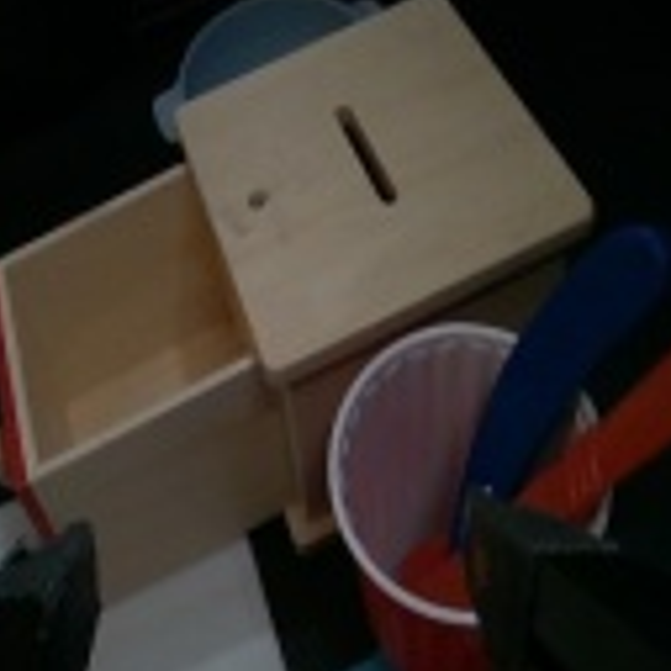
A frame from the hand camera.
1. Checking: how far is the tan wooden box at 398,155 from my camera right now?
Its depth is about 39.6 cm.
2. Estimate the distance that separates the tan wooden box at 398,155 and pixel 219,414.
roughly 12.2 cm
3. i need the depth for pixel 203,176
Close to 40.5 cm.
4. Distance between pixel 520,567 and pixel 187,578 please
~32.0 cm
